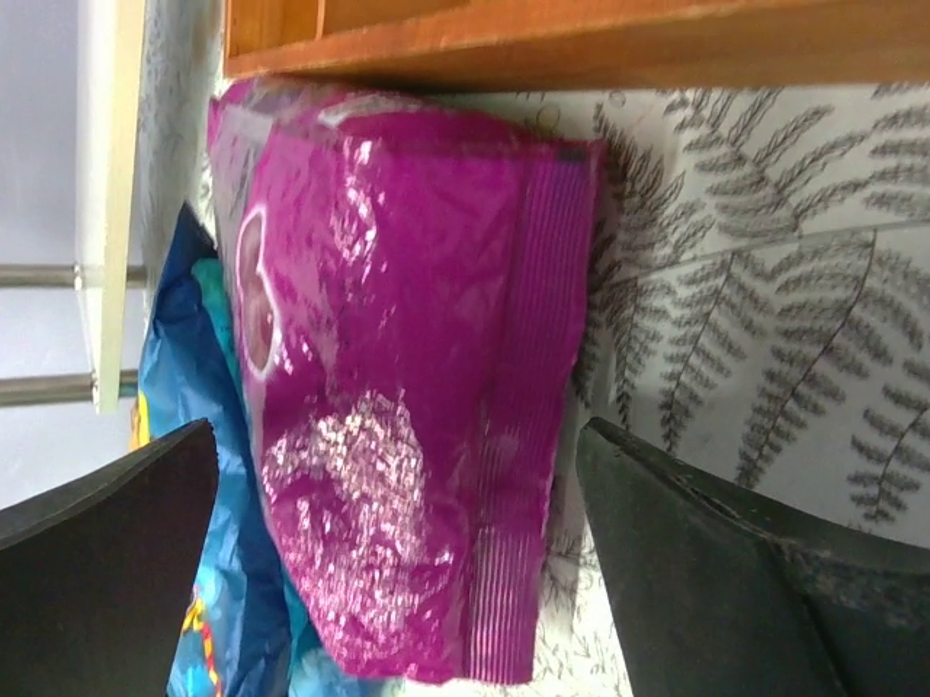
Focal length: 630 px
my fingertips and the magenta bag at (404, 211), less than 2.7 cm apart? Reply YES or NO.
NO
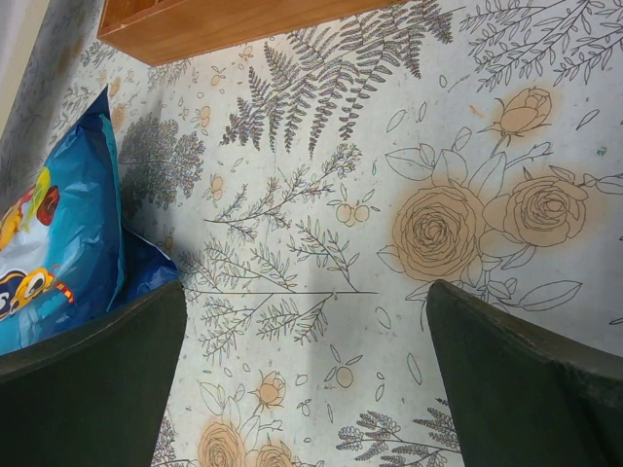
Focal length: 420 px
my fingertips and the blue candy bag at (47, 284), less than 30 cm apart? Reply YES or NO.
YES
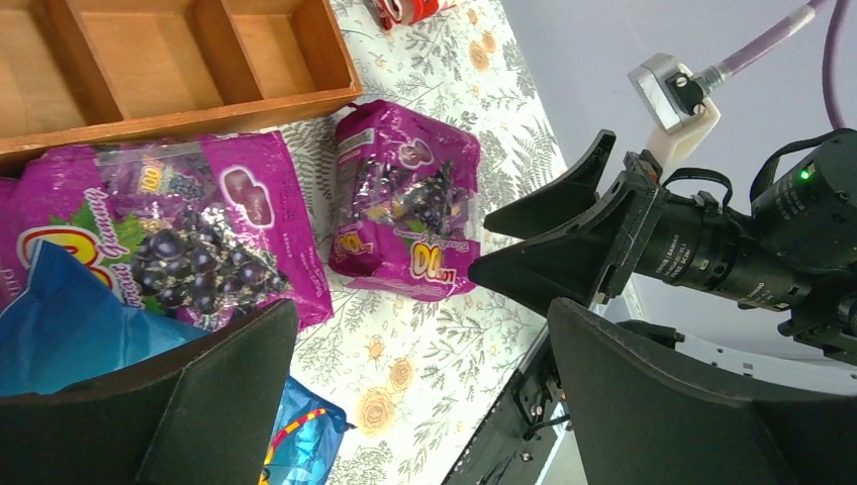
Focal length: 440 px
my fingertips and the magenta bag at (405, 247), less than 26 cm apart? Reply YES or NO.
YES
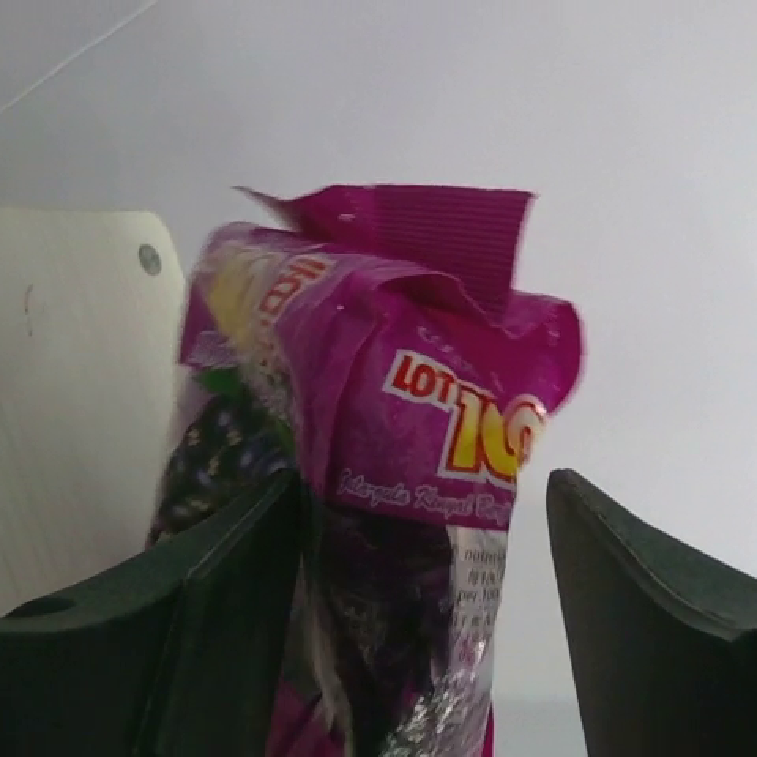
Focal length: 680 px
my fingertips and the magenta bag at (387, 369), less than 1.7 cm apart? Reply YES or NO.
NO
